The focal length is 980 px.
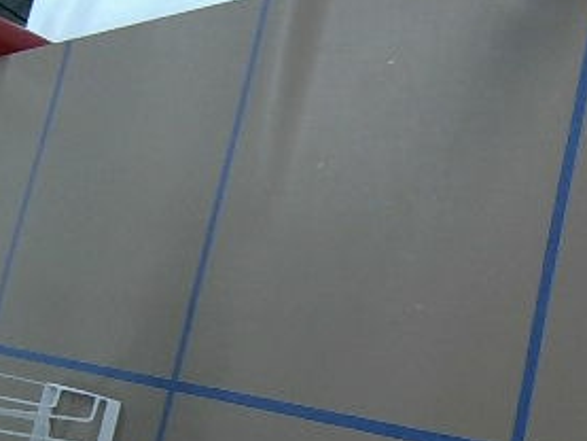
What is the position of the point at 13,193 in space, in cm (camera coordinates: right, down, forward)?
(-35.1, -3.0, 129.9)

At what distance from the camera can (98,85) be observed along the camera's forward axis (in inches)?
47.83

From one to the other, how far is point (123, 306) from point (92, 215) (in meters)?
0.15

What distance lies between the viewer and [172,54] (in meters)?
1.11

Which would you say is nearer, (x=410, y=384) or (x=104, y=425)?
(x=410, y=384)

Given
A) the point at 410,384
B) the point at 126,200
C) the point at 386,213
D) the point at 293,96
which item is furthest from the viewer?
the point at 126,200

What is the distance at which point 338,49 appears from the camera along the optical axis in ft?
2.93

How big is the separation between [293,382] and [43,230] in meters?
0.52

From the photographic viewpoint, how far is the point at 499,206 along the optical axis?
2.290 ft

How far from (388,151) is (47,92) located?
64.8cm

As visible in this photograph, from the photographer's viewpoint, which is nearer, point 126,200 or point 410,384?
point 410,384

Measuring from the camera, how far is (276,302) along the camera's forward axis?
0.85 metres

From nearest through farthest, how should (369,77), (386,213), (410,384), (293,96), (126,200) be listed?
(410,384), (386,213), (369,77), (293,96), (126,200)

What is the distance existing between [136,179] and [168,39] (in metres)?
0.16

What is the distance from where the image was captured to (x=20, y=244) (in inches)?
48.91

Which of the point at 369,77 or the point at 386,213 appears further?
the point at 369,77

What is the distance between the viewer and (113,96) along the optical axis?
1180 mm

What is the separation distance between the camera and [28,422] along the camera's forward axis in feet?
3.61

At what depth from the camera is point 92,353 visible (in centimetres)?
104.9

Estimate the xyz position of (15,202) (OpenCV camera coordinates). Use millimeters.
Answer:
(-346, -20, 1287)

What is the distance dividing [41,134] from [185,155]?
1.093 feet

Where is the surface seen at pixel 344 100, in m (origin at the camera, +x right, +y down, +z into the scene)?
(0.045, -0.103, 0.866)

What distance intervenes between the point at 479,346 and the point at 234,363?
27.1 centimetres
